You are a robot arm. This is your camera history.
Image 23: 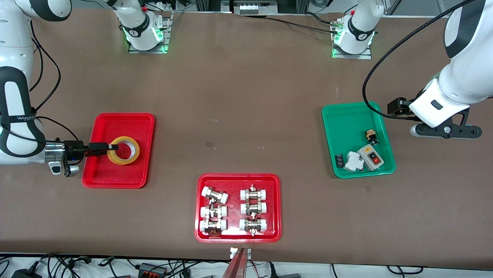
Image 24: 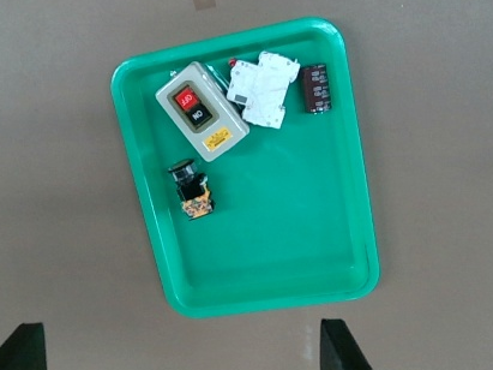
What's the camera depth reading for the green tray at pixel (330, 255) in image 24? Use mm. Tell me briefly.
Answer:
Close to 568 millimetres.
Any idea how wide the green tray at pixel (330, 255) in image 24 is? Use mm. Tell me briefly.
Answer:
Approximately 261 millimetres.
